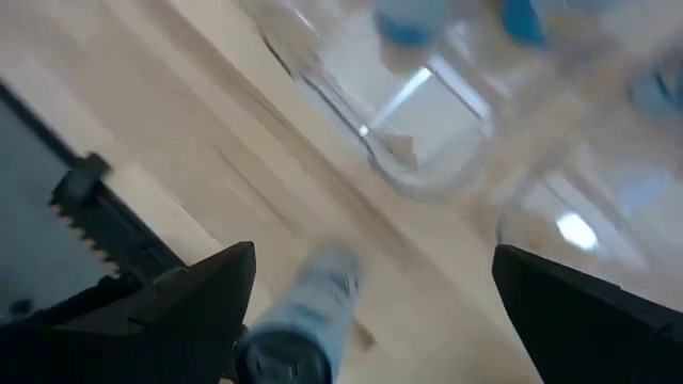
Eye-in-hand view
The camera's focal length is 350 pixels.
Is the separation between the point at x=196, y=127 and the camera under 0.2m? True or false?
False

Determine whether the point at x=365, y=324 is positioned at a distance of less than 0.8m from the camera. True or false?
True

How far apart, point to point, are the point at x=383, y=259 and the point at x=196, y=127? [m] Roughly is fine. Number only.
0.22

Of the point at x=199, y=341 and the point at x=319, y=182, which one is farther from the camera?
point at x=319, y=182

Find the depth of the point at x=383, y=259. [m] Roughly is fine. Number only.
0.33

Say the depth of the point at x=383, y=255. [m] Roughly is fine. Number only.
0.33

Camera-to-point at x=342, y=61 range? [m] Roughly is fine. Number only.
0.31

